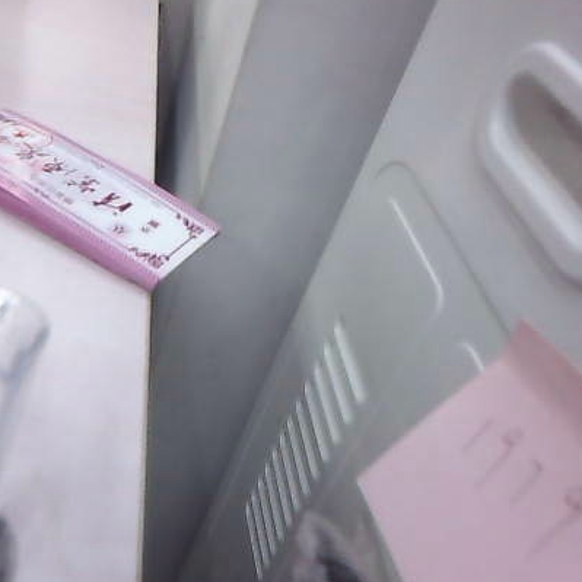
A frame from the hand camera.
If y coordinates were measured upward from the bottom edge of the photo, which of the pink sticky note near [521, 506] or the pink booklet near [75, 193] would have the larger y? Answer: The pink booklet
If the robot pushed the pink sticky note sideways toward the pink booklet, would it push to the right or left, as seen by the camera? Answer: Left
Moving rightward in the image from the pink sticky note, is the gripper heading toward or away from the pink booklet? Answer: Away from
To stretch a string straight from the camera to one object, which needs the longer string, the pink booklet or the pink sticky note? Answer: The pink booklet
